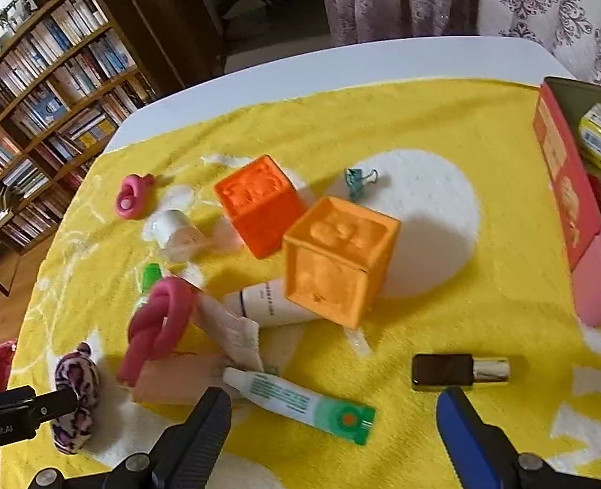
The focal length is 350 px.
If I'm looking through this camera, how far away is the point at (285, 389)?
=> Looks like 0.194 m.
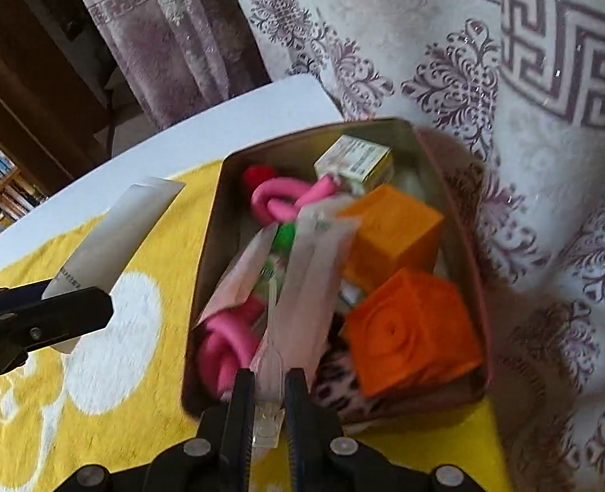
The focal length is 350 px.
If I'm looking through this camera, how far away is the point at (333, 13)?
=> Looks like 0.256 m.
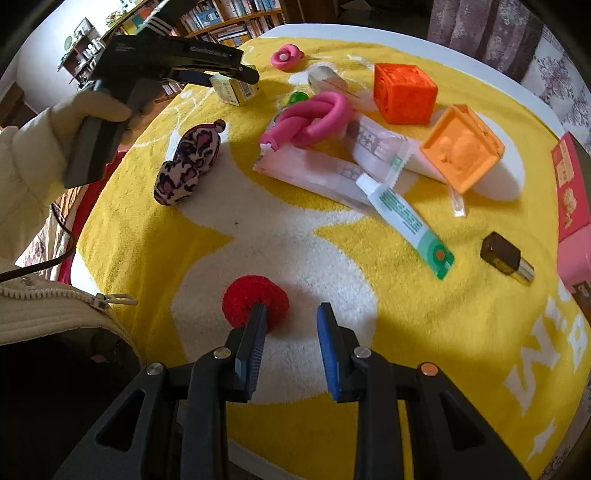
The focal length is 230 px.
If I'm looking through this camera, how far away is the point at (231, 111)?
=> Looks like 0.241 m.
